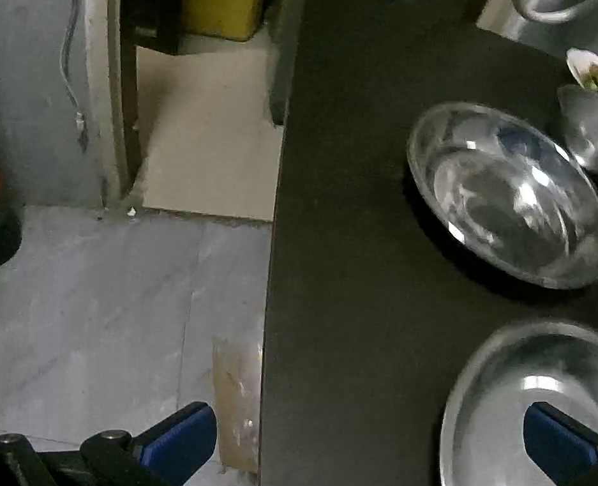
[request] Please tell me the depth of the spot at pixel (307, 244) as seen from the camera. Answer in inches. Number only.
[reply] 10.4
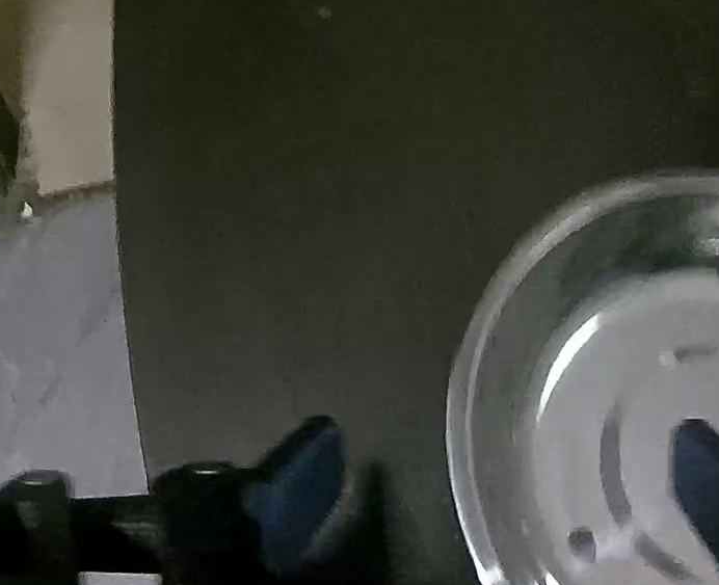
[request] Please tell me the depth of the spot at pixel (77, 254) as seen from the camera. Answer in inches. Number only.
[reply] 43.4
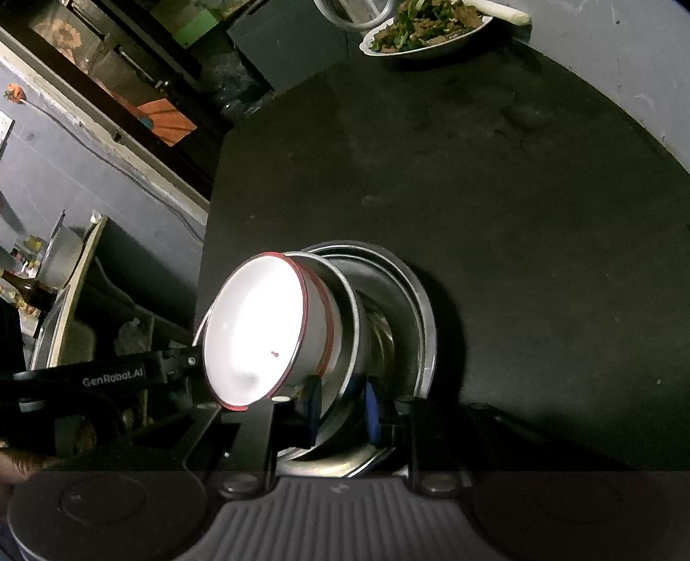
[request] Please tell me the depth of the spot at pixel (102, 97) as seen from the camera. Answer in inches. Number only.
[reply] 27.2
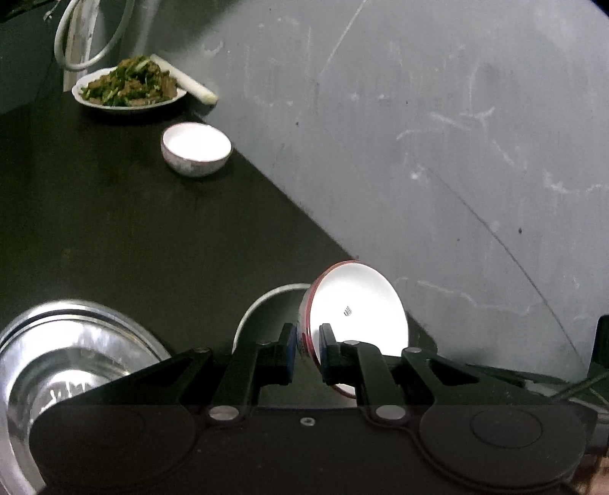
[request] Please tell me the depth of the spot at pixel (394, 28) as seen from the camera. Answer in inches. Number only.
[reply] 7.9
